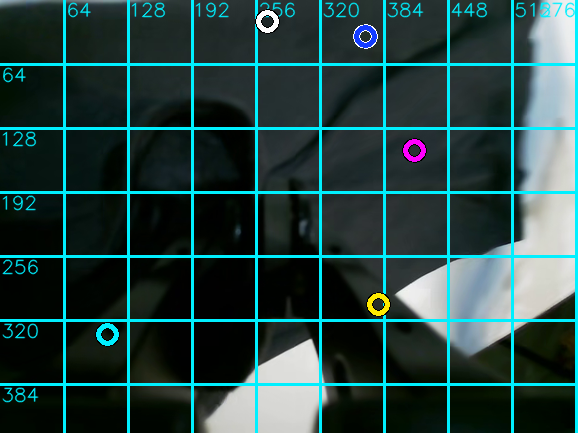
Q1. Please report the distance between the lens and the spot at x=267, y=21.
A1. 17.5 cm

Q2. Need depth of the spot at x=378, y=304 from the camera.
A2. 6.9 cm

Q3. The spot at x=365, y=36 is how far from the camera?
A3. 20.7 cm

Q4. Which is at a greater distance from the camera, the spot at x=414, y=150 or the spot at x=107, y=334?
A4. the spot at x=414, y=150

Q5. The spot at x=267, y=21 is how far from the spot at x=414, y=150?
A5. 14.0 cm

